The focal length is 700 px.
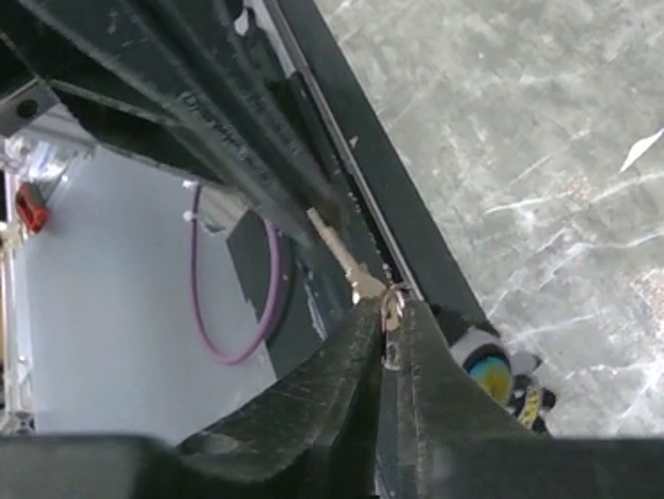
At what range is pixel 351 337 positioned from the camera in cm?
12.0

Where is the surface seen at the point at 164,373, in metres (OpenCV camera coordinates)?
(-0.138, 0.103, 0.609)

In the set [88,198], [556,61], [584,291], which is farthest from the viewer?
[88,198]

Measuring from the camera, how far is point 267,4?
61.8 cm

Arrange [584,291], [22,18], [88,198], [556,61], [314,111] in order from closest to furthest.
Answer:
1. [22,18]
2. [584,291]
3. [556,61]
4. [314,111]
5. [88,198]

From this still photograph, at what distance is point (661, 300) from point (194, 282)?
39.9cm

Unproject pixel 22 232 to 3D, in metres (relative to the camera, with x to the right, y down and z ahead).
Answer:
(-0.413, -0.024, 0.993)

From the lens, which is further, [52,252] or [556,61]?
[52,252]

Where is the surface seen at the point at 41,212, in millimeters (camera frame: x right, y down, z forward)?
(-351, -45, 899)

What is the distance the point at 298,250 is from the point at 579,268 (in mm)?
221

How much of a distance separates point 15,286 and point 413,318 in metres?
0.93

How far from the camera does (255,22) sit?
618mm

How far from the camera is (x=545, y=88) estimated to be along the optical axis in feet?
1.19

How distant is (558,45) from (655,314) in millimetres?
157

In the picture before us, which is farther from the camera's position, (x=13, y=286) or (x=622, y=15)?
(x=13, y=286)

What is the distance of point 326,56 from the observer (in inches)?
20.92

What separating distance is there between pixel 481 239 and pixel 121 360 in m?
0.42

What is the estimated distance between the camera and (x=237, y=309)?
0.54 meters

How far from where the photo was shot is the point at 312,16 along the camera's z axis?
559 millimetres

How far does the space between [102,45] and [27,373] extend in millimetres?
792

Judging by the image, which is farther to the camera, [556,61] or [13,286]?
[13,286]

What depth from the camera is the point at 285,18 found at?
1.942ft

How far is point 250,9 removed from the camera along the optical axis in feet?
2.02
